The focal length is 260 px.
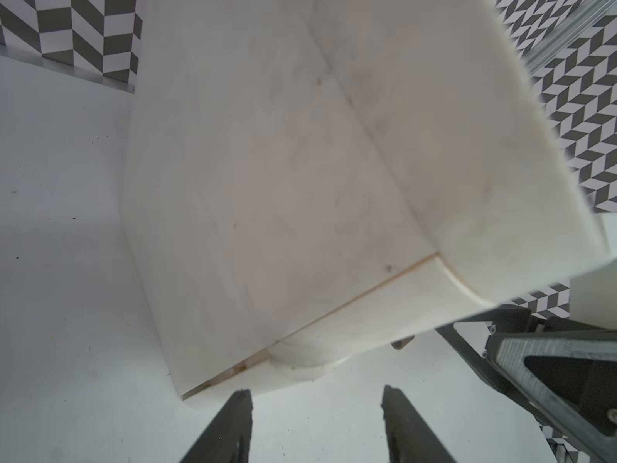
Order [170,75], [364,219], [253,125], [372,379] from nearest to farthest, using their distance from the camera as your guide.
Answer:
[364,219], [253,125], [170,75], [372,379]

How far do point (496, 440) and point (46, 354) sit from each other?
619 mm

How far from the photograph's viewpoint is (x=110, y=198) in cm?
24.1

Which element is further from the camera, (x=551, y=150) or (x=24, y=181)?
(x=24, y=181)

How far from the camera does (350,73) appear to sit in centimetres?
6.1

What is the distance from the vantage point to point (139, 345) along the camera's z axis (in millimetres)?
199

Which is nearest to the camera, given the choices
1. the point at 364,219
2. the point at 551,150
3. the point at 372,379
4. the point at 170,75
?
the point at 551,150

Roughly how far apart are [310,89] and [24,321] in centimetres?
23.8

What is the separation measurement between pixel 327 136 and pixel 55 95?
340mm

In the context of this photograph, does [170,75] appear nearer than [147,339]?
Yes

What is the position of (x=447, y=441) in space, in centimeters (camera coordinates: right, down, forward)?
(19.6, 28.0, 36.0)

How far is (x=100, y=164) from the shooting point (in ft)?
0.824

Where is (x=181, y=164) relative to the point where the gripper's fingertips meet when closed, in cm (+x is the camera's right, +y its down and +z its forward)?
(-6.1, -8.6, 3.6)

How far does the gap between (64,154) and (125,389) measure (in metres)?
0.205

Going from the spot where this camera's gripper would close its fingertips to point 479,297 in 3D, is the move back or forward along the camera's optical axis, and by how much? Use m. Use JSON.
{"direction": "back", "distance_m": 0.035}

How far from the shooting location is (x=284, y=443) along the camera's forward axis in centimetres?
23.1

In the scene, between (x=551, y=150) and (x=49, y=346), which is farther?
(x=49, y=346)

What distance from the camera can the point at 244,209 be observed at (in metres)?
0.096

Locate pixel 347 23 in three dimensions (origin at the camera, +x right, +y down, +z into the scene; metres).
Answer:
(0.009, -0.043, 0.060)

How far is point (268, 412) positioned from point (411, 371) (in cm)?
24.7

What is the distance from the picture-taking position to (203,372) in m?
0.155

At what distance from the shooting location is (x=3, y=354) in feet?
0.515

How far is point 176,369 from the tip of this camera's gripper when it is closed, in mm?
146

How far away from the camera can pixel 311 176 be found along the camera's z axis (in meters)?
0.073

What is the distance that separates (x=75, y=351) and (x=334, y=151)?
228 millimetres

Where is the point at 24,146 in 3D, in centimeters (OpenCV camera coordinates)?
(-24.5, -6.9, 22.0)

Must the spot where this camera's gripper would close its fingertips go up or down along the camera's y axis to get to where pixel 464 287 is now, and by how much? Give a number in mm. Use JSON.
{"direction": "up", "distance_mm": 43}
